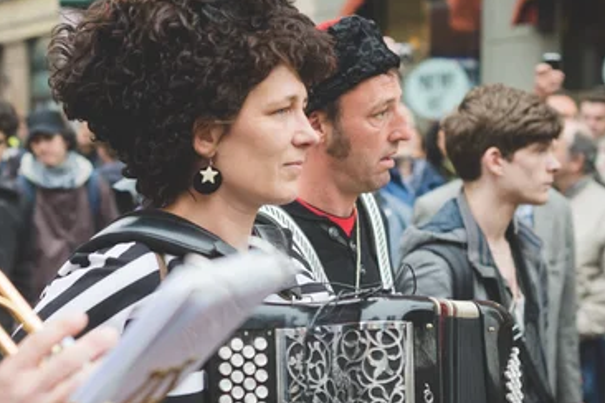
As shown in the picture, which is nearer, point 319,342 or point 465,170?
point 319,342

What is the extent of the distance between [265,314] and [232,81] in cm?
50

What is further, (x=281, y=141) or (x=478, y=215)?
(x=478, y=215)

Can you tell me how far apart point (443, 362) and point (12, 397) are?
1.33m

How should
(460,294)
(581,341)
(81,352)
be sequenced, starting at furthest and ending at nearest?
(581,341)
(460,294)
(81,352)

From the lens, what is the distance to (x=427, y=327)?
2672mm

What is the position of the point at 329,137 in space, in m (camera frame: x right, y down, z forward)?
(0.08, -0.20, 3.87)

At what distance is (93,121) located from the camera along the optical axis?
108 inches

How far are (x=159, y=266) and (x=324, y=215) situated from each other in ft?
4.42

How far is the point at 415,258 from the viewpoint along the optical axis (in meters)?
4.18

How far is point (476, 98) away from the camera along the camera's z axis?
4873mm

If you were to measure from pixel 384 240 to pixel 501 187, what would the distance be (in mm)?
753

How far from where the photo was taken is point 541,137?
4.68 meters

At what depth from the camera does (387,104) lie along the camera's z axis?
12.8ft

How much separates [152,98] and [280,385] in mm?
666

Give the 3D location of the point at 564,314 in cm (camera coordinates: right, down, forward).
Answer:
(110, 48, 537)

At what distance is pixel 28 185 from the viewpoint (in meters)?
7.71

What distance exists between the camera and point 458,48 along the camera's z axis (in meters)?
14.3

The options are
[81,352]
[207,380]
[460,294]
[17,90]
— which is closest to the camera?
[81,352]

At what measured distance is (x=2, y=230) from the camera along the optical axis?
7166 mm

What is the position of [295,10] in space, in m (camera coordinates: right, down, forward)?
(-0.02, -0.42, 2.76)

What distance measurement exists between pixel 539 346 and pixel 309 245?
1.38 meters

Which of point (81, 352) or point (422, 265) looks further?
point (422, 265)
